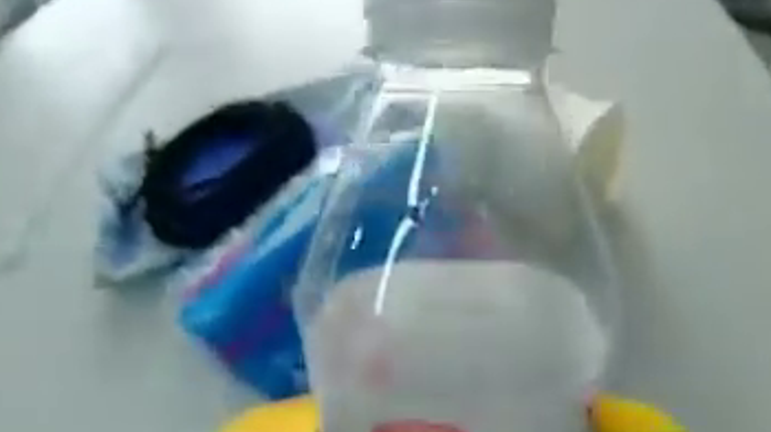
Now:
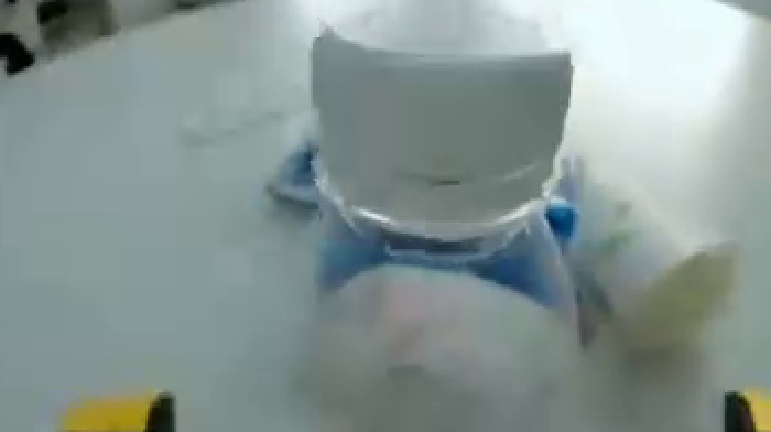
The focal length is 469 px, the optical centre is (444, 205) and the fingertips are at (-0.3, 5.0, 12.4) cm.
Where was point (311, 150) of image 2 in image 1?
[126, 201]
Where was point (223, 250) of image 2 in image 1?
[86, 368]
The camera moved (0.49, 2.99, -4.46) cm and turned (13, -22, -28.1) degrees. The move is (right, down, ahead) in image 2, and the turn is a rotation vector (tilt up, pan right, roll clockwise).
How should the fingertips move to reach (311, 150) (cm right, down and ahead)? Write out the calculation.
Same point in image 1: (126, 201)
Lens distortion: too large to triangulate
Depth by eye ≈ 32.5 cm
Right of the camera ≈ -9.5 cm
Down from the camera ≈ -3.9 cm
Offset = (right, down, depth) - fingertips = (-9.5, -3.9, 32.5) - (-0.3, 5.0, 12.4) = (-9.2, -8.9, 20.1) cm
Is that point where the fingertips would close? no
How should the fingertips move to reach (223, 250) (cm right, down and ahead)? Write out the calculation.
Same point in image 1: (86, 368)
Lens distortion: too large to triangulate
Depth by eye ≈ 26.9 cm
Right of the camera ≈ -13.8 cm
Down from the camera ≈ 2.8 cm
Offset = (right, down, depth) - fingertips = (-13.8, 2.8, 26.9) - (-0.3, 5.0, 12.4) = (-13.5, -2.2, 14.5) cm
Is that point where the fingertips would close? no
